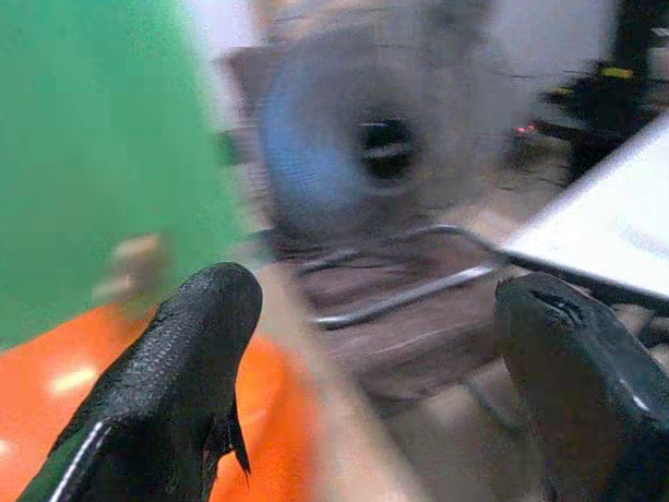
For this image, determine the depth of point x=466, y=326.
69.0 cm from the camera.

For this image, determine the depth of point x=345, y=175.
69.2 cm from the camera.

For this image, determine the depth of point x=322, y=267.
88.0 cm from the camera.

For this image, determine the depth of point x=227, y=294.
8.5 cm from the camera.

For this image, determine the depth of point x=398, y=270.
83.2 cm from the camera.

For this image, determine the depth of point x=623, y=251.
33.8 cm from the camera.

